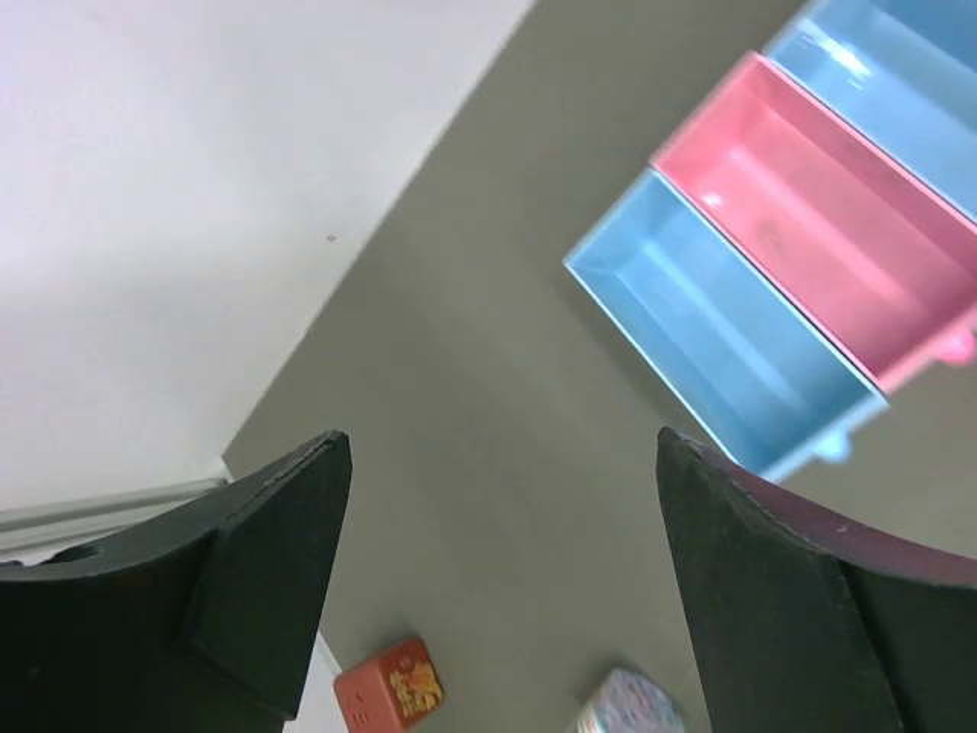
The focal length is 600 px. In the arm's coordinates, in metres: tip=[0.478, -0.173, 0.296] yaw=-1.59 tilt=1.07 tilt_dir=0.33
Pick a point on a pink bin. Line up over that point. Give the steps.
Pink bin: pixel (873, 255)
Spot straight below the gripper: (732, 432)
Offset right in the image ~ 0.082 m
Offset up in the image ~ 0.101 m
Image right, in the arm's axes = (cos(yaw), sin(yaw)) = (cos(-1.59), sin(-1.59)) = (-0.019, -1.000)
Image up, in the arm's axes = (-sin(yaw), cos(yaw)) = (1.000, -0.019)
Move = offset right * image right + offset up * image up = 0.082 * (-0.019, -1.000) + 0.101 * (1.000, -0.019) = (0.099, -0.084) m
Target = tip + move = (0.478, -0.173) + (0.099, -0.084) = (0.577, -0.257) m
Distance to move = sqrt(0.099**2 + (-0.084)**2) = 0.130 m
Lined up before the move (within 0.02 m)? 0.130 >= 0.02, so no
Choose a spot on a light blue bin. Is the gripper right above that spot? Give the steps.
Light blue bin: pixel (771, 390)
Spot straight below the gripper: (732, 432)
Offset right in the image ~ 0.025 m
Offset up in the image ~ 0.025 m
Image right, in the arm's axes = (cos(yaw), sin(yaw)) = (cos(-1.59), sin(-1.59)) = (-0.019, -1.000)
Image up, in the arm's axes = (-sin(yaw), cos(yaw)) = (1.000, -0.019)
Move = offset right * image right + offset up * image up = 0.025 * (-0.019, -1.000) + 0.025 * (1.000, -0.019) = (0.025, -0.025) m
Target = tip + move = (0.478, -0.173) + (0.025, -0.025) = (0.503, -0.198) m
Distance to move = sqrt(0.025**2 + (-0.025)**2) = 0.035 m
Lined up (within 0.02 m)? 0.035 >= 0.02, so no
